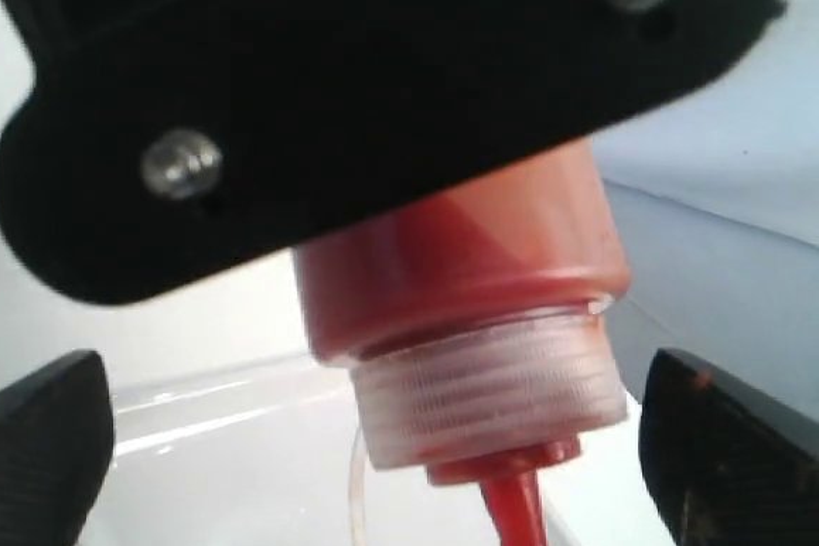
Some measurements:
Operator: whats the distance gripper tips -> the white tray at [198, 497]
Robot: 17.4 centimeters
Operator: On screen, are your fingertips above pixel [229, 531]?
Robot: yes
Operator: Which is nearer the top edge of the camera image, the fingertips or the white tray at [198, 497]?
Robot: the fingertips
